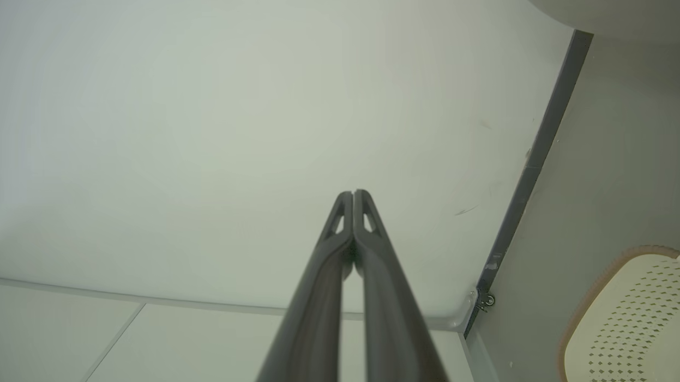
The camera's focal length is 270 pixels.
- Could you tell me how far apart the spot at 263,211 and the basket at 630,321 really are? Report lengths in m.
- 0.858 m
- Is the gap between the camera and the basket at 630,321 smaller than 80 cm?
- Yes
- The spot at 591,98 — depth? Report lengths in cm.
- 61.4 cm
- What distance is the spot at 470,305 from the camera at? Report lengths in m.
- 0.948 m
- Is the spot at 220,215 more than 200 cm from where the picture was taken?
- No
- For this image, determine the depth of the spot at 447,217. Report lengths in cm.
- 83.6 cm
